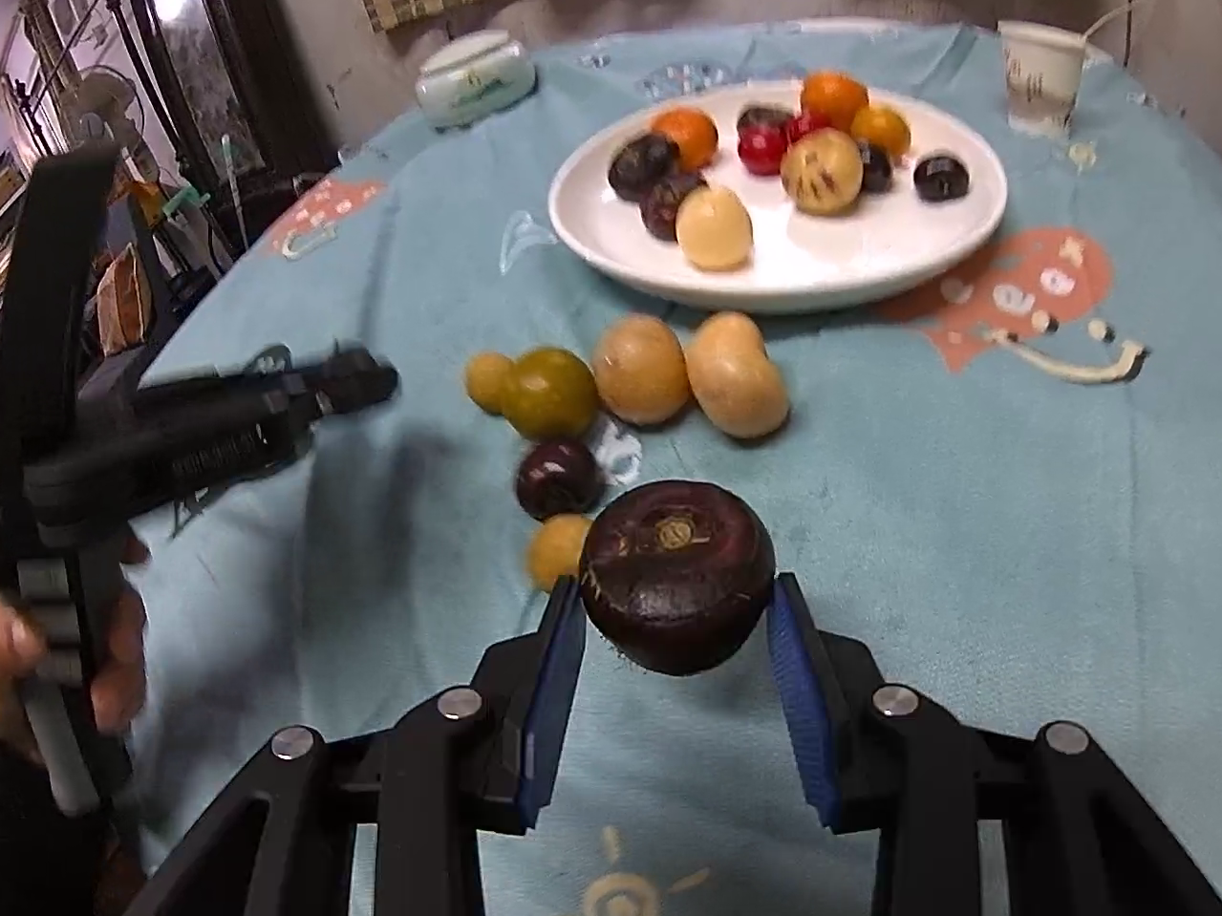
Viewed upside down, would the yellow-green fruit located at (x=551, y=393) look lower in the photo than the dark purple mangosteen-like fruit located at (x=680, y=591)?
1: yes
2: no
=> 1
If a lamp at the camera lit two equally pale objects, which would get less light, the yellow-green fruit located at (x=551, y=393) or the dark purple mangosteen-like fruit located at (x=680, y=591)?
1: the yellow-green fruit
2: the dark purple mangosteen-like fruit
=> 1
If both were the same real size, which would look bigger in the photo: the yellow-green fruit located at (x=551, y=393) or the dark purple mangosteen-like fruit located at (x=680, y=591)?
1: the dark purple mangosteen-like fruit
2: the yellow-green fruit
=> 1
